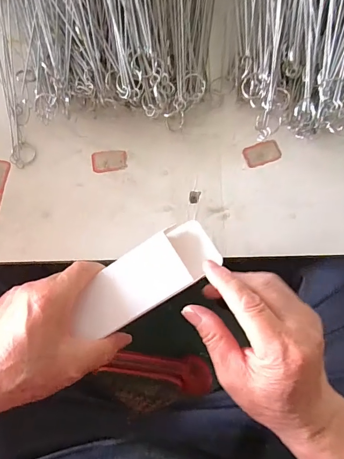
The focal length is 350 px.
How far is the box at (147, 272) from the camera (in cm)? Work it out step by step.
Endpoints: (73, 330), (211, 240)
Physical size ≈ 14.0 cm
Apparent size = √((211 - 73)² + (330 - 240)²) = 165 px
Depth = focal length · physical size / apparent size = 350 · 14.0 / 165 = 29.7 cm
